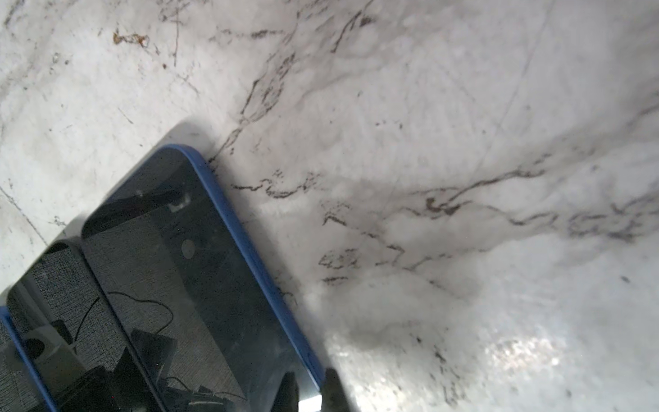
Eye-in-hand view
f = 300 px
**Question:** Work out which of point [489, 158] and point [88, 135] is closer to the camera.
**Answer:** Point [489, 158].

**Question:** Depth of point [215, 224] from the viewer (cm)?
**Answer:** Around 10.3 cm.

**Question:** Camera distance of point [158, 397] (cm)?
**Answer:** Around 12.0 cm.

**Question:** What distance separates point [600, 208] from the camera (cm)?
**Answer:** Around 8.5 cm.

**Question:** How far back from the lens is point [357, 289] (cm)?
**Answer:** Around 10.4 cm.

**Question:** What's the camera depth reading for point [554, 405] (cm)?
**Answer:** Around 9.3 cm.

